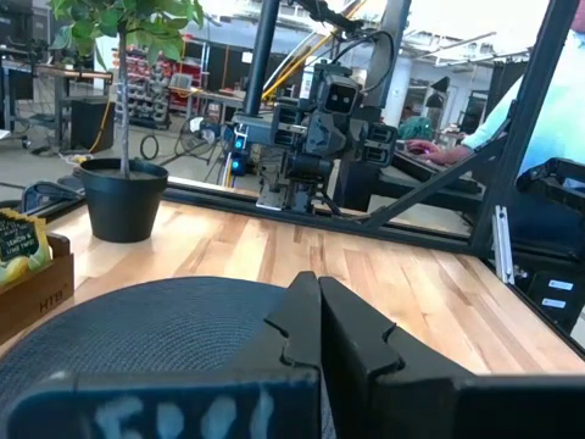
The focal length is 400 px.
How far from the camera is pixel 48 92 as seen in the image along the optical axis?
3398 mm

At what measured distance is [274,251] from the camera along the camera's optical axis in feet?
1.632

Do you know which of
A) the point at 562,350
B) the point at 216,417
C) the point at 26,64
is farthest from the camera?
the point at 26,64

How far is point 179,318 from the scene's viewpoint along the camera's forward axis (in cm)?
34.4

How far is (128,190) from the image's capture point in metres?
0.449

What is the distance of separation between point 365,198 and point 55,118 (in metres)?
3.370

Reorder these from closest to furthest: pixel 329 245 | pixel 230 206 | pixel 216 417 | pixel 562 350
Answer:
pixel 216 417
pixel 562 350
pixel 329 245
pixel 230 206

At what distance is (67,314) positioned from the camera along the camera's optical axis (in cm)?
32.4

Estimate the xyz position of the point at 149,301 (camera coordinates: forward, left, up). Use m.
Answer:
(0.358, 0.132, -0.075)

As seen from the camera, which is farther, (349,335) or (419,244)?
(419,244)

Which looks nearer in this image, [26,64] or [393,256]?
[393,256]

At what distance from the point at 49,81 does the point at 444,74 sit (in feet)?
11.009

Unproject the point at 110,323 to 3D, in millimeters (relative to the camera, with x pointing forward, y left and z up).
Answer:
(322, 151, -86)

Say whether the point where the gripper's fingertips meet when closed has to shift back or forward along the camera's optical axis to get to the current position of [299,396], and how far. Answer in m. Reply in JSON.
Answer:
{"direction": "back", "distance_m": 0.074}

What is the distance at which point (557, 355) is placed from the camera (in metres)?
0.399

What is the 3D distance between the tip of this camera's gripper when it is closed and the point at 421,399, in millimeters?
64

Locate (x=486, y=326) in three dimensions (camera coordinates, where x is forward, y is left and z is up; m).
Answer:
(0.425, -0.209, -0.115)

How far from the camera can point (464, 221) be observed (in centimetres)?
73.0

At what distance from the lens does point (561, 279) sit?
66.5cm

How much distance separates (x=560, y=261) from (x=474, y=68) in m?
2.937

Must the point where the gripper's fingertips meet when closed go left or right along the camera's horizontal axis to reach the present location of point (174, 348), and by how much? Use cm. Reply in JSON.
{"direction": "left", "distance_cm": 10.2}

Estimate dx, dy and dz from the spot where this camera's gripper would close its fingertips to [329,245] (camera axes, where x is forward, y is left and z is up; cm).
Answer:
(43.4, -4.2, -1.6)

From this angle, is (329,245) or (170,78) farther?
(170,78)

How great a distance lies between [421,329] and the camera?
1.308 ft

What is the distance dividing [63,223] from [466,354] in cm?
46.9

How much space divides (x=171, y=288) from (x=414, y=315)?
10.04 inches

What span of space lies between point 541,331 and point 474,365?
0.422 ft
